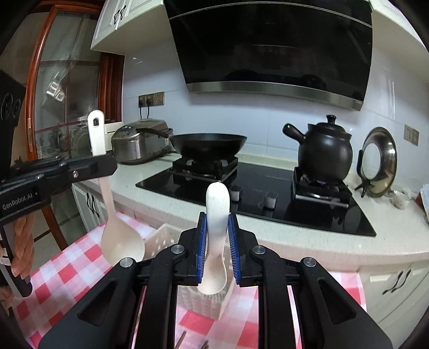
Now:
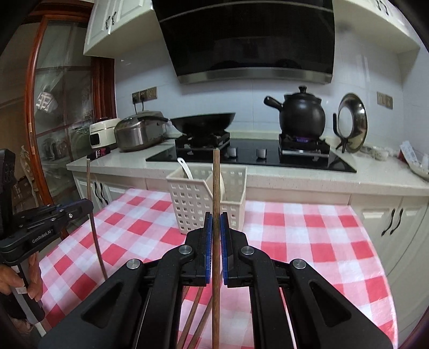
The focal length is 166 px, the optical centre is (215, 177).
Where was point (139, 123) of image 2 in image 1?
[138, 134]
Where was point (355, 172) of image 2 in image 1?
[374, 235]
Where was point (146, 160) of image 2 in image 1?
[136, 185]
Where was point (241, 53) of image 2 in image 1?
[262, 64]
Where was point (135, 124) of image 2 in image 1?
[133, 136]
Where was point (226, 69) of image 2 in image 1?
[243, 81]
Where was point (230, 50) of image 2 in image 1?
[248, 58]
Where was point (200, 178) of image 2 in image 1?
hidden
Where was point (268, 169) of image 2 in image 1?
[274, 228]
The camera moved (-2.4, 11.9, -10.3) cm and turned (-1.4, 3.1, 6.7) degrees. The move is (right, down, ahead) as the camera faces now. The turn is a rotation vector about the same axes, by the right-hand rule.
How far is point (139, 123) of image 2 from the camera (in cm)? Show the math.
In image 1: (138, 134)
Lens distortion: too large to triangulate
Estimated depth ≈ 79.5 cm
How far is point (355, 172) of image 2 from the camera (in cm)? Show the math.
In image 1: (374, 235)
Lens distortion: too large to triangulate
Estimated depth ≈ 40.5 cm
